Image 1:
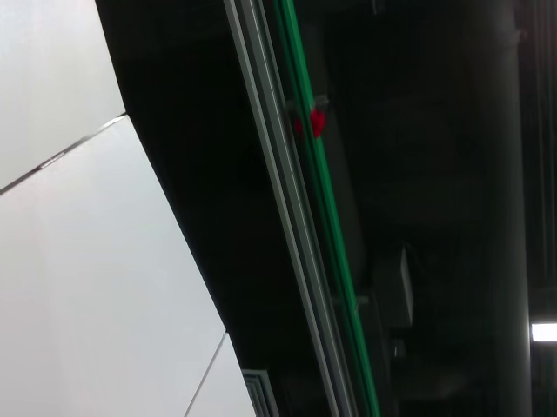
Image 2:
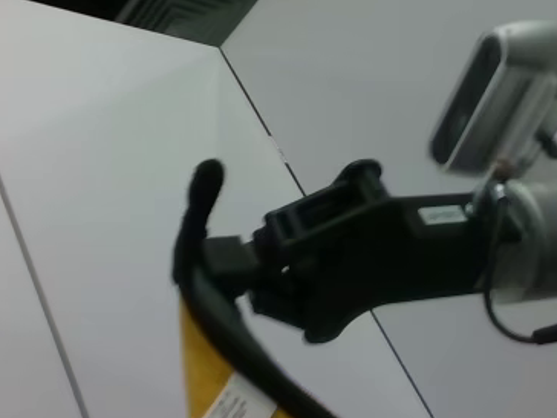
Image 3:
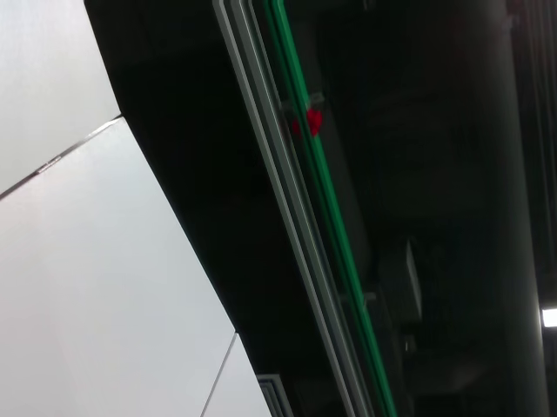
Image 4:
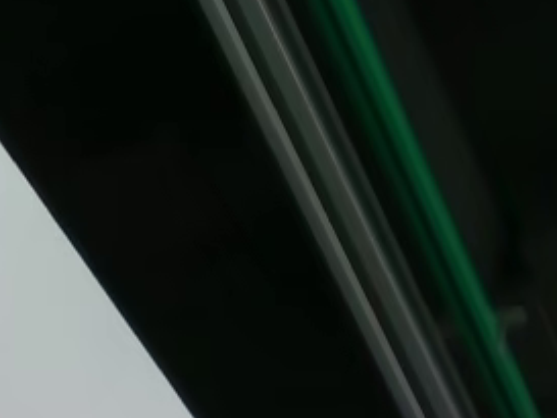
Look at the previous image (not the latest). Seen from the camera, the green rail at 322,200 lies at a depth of 2.2 m.
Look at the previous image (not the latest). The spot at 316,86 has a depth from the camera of 2.3 m.
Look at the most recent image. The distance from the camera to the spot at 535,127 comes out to 2.5 m.
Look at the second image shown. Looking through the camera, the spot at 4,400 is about 0.6 m away.
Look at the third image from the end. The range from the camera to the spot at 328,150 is 1.0 m.
